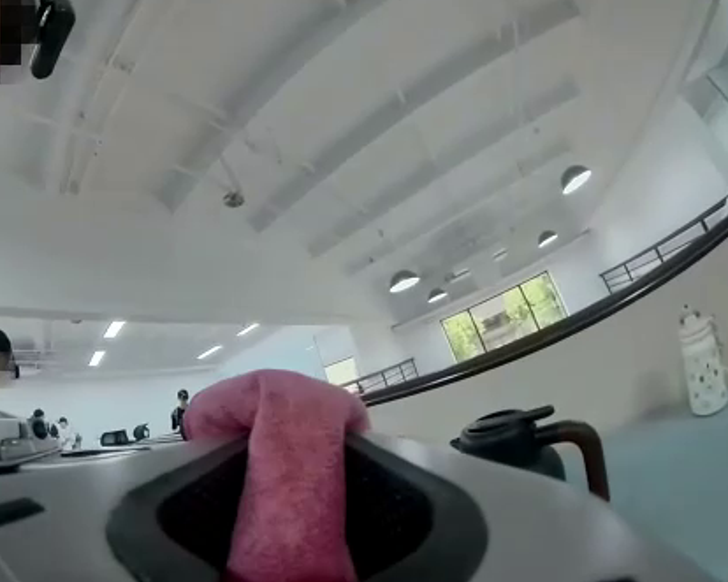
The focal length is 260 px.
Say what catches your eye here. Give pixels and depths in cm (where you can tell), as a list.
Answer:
- kettle (528, 443): 25.5 cm
- cloth (283, 512)

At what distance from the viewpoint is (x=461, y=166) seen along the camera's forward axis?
4.234m

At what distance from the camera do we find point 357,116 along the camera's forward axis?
291.1 centimetres

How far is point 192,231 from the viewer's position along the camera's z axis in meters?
2.788

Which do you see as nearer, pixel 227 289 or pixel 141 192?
pixel 141 192

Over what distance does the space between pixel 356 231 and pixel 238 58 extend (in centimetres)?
328.3

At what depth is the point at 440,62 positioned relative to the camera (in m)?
2.574

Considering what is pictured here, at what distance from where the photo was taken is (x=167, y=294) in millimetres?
2310

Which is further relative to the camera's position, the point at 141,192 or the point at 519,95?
the point at 519,95

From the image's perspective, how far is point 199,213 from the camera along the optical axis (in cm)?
290.4

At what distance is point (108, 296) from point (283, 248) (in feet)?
9.415

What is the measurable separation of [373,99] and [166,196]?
270.4 cm

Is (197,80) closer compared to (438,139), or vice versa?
(197,80)

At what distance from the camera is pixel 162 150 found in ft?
6.379

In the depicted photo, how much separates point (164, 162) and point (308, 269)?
3028mm

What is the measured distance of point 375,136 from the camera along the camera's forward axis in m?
3.079

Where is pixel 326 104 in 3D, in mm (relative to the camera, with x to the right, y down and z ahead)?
(-331, -2052, 2557)

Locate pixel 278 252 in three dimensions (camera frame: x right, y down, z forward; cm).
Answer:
(-138.6, -64.5, 417.0)
